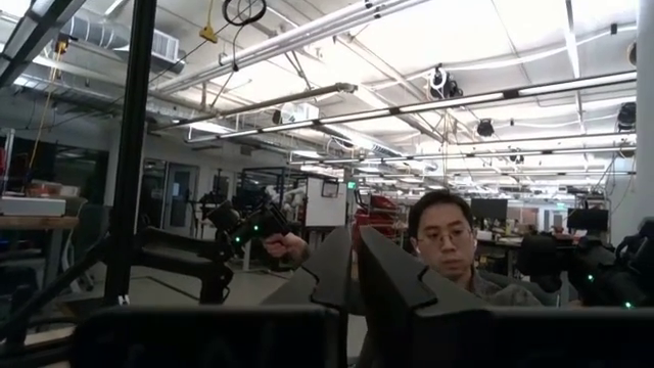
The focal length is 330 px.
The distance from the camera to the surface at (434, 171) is 558 cm.
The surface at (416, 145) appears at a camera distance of 563 cm.
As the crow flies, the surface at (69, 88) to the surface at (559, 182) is 711 cm.
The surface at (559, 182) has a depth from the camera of 508 cm.
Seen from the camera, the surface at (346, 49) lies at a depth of 369 cm.
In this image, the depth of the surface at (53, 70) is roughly 395 cm.
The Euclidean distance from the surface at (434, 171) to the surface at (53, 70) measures 548 cm.
